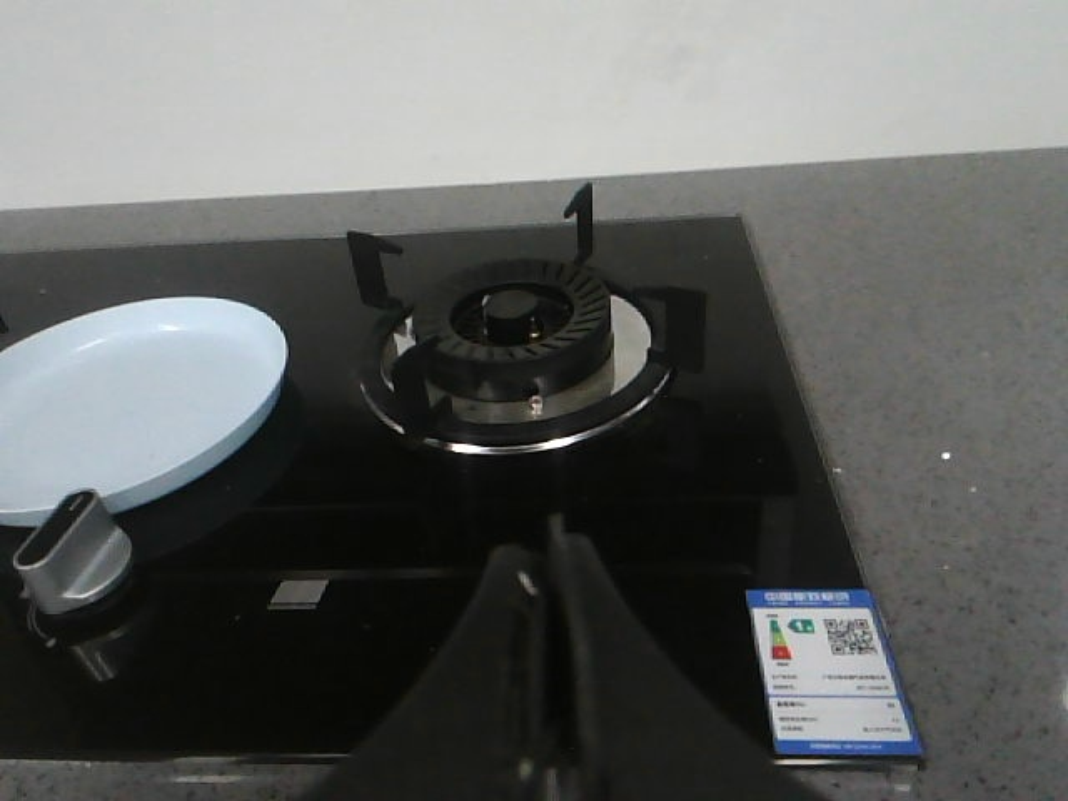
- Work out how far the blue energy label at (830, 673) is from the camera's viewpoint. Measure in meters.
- About 0.288 meters.
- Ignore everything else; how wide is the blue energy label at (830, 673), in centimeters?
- Somewhere near 4.6 centimeters.
